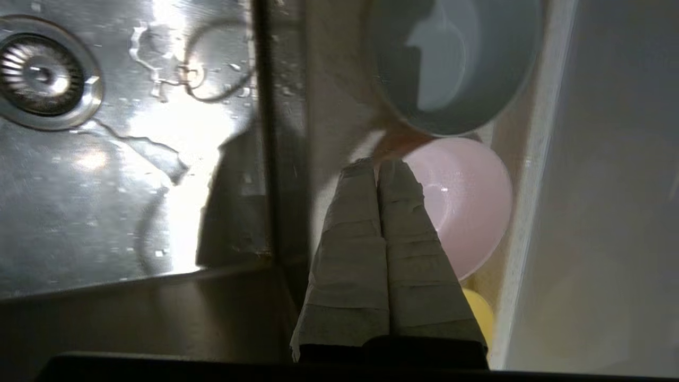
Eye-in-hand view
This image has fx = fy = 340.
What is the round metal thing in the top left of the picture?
A sink drain
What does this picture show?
A gripper with two pale, wrapped fingers is held over the edge of a wet metal sink, next to a grey bowl-like container, a pink one and part of something yellow.
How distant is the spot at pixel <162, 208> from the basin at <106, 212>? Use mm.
65
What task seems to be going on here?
Possibly picking up or placing dishes by a sink
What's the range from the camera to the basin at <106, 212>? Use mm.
430
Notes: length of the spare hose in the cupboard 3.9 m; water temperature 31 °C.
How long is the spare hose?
3.9 m
